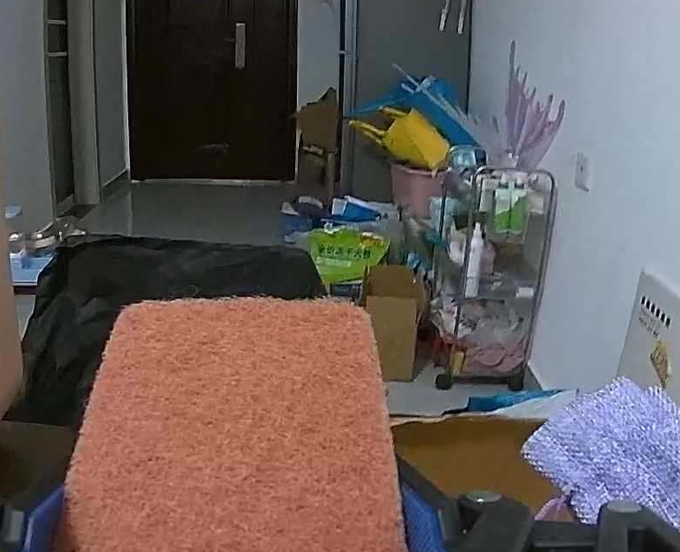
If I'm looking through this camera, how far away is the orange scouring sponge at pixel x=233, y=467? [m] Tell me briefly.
0.12 m or so.
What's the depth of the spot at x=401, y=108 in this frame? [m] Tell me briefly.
Roughly 2.48 m from the viewpoint.
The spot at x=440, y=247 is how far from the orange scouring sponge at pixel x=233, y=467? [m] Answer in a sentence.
I get 2.02 m.
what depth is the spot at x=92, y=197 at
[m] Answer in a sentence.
That's 3.67 m.
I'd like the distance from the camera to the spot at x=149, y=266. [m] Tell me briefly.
1.05 m, roughly.
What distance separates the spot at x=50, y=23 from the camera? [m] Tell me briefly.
3.05 m from the camera.
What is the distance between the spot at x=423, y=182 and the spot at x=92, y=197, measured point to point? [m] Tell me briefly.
Estimated: 2.22 m.
